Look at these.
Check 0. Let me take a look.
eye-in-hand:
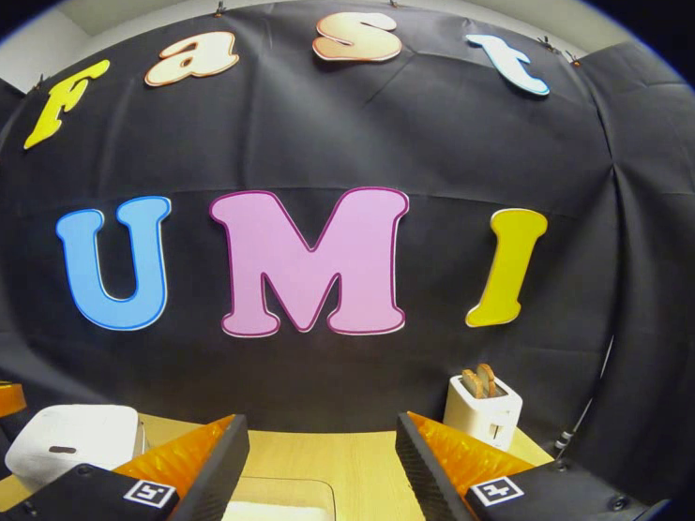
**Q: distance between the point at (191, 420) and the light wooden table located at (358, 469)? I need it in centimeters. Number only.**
44.3

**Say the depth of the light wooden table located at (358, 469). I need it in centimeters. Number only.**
48.0

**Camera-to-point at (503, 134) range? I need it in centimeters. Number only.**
56.6

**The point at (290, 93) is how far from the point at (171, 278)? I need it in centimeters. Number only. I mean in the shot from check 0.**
49.1

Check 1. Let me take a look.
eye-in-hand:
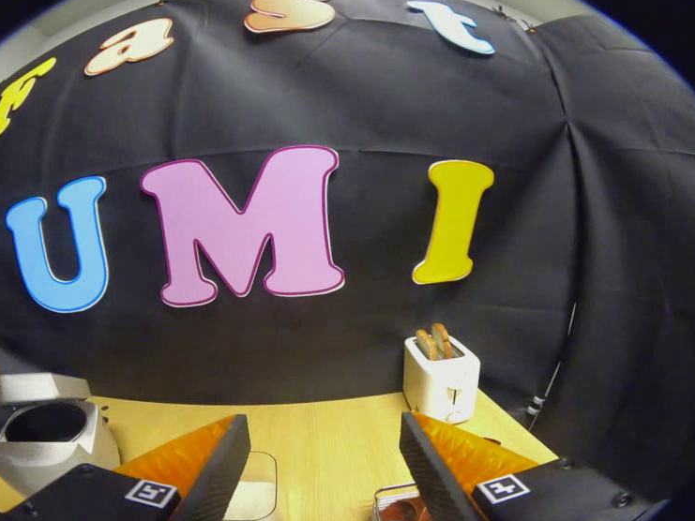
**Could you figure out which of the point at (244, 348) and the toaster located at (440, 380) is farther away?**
point at (244, 348)

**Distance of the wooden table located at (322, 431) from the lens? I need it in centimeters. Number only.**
53.3

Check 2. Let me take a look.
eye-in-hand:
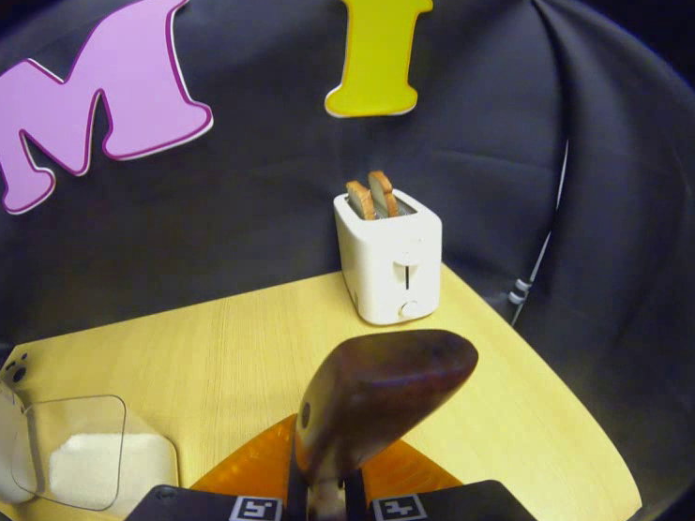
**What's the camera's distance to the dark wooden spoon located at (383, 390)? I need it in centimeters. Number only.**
5.7

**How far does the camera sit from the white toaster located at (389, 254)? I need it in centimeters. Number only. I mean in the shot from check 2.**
35.8

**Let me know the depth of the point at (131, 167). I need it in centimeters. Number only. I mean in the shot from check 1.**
43.9

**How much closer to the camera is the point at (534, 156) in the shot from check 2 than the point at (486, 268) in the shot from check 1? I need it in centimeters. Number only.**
19.0

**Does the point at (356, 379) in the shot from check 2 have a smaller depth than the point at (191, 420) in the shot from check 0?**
yes

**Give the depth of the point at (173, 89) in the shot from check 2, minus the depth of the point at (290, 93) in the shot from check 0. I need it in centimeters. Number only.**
-25.3

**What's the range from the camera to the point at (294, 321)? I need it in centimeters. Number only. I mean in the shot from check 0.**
55.5

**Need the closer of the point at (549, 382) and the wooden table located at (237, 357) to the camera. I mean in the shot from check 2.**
point at (549, 382)

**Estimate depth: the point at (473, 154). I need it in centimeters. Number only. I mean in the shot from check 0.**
56.4

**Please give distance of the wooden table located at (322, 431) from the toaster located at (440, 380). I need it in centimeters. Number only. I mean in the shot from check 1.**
27.4

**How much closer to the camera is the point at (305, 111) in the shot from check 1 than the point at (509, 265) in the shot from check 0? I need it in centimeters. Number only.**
9.2

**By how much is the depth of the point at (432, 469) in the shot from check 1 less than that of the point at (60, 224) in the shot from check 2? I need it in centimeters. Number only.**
22.0

